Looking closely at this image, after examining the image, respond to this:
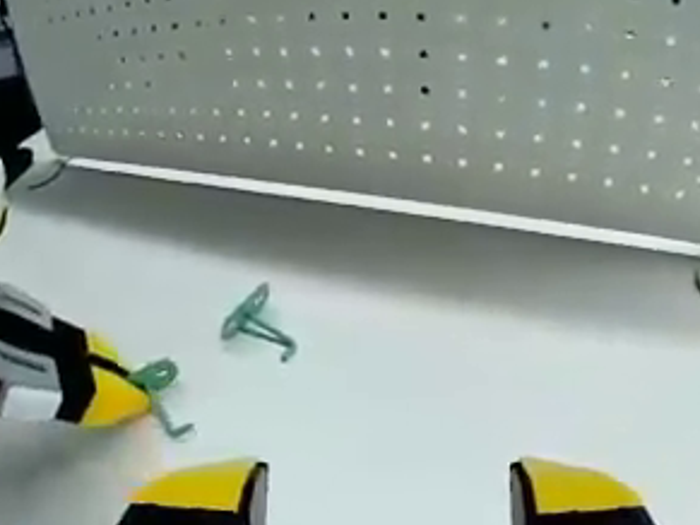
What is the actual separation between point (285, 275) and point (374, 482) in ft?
0.54

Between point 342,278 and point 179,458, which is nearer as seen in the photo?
point 179,458

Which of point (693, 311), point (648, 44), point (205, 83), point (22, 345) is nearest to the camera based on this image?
point (22, 345)

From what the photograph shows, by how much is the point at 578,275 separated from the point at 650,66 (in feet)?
0.47

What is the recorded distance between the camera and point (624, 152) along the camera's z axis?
29.0 centimetres

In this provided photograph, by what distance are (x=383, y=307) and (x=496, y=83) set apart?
0.521 ft

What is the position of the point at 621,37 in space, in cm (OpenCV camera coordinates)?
(15.7, -12.9, 24.5)

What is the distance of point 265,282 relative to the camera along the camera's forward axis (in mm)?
316

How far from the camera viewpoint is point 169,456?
0.25 metres

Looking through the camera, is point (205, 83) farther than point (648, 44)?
Yes

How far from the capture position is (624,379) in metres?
0.25

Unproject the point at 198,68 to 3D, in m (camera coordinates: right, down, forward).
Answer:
(-0.126, -0.156, 0.383)

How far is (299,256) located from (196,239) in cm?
9.4

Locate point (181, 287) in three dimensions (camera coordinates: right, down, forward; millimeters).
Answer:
(-121, 19, 353)

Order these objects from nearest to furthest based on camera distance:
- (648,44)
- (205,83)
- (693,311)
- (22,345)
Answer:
1. (22,345)
2. (648,44)
3. (693,311)
4. (205,83)

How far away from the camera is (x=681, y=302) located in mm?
281

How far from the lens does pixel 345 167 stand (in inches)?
15.31

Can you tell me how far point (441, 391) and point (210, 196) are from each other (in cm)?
28.2

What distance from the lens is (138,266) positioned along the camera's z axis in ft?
1.25

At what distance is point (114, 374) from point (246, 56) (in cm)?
24.6

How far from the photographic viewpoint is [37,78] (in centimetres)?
47.9

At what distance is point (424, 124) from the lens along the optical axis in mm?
339

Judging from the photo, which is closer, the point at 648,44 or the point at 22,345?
the point at 22,345
